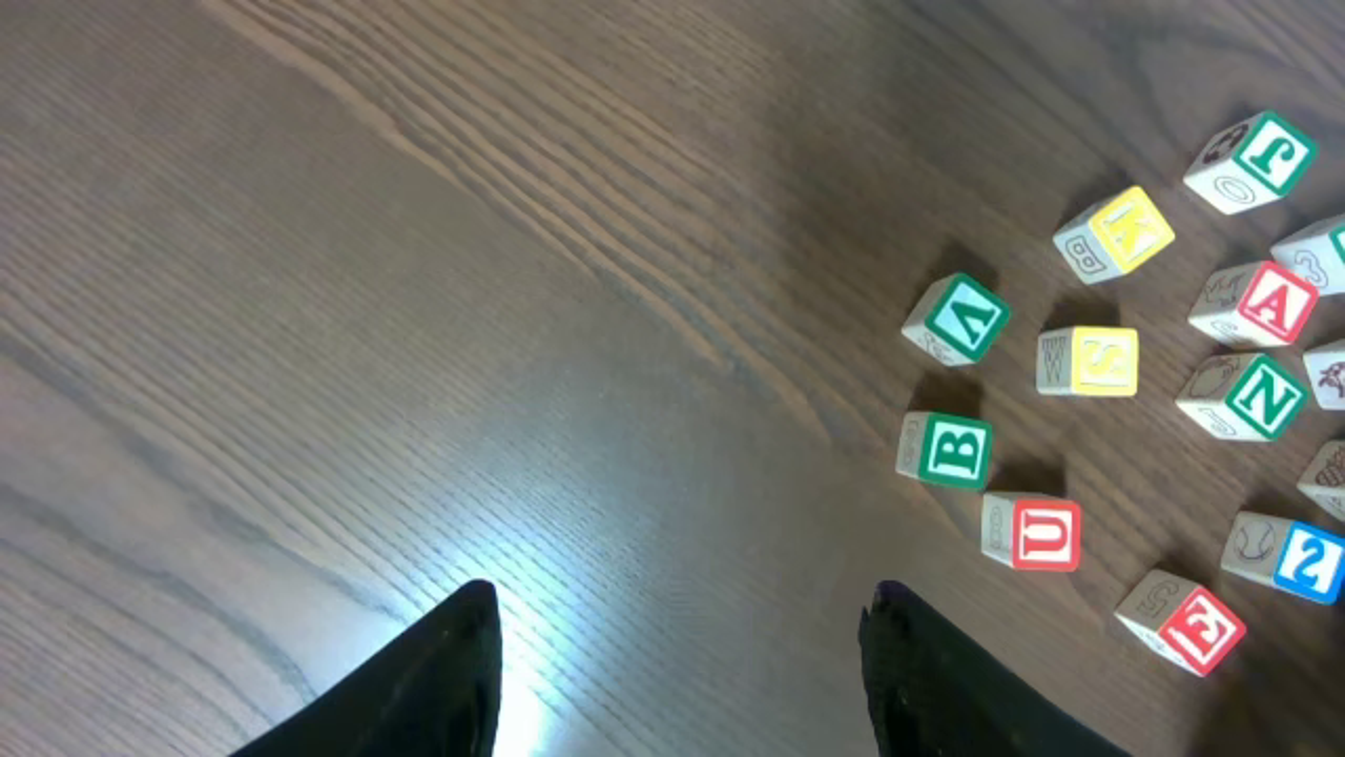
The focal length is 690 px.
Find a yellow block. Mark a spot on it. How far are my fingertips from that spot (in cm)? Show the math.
Where the fingertips would meet: pixel (670, 621), depth ≈ 9.5 cm
Yellow block: pixel (1127, 223), depth ≈ 30.3 cm
Ahead = object depth - fingertip depth = 30.3 - 9.5 = 20.8 cm
Right of the fingertips ≈ 20.3 cm
Down from the fingertips ≈ -10.4 cm
Total distance = √(ahead² + right² + down²) = √(20.8² + 20.3² + (-10.4)²) = 30.9 cm
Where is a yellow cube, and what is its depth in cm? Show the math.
Position in the image: (1085, 354)
Edges: (1086, 394), (1089, 326)
Span in pixels = √((1089 - 1086)² + (394 - 326)²) = 68 px
Real span ≈ 3.0 cm
Distance = focal length · real span / span in pixels = 690 · 3.0 / 68 = 30.4 cm
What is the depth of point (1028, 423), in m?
0.330
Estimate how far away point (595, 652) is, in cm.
32.5
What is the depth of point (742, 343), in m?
0.330
